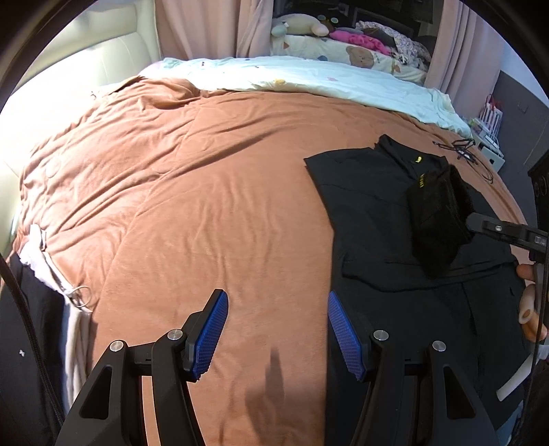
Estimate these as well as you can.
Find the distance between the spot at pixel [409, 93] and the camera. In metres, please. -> Its depth is about 0.710 m.
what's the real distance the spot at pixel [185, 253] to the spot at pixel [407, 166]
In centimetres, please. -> I'd say 49.1 cm.
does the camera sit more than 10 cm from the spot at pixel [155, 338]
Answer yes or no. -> yes
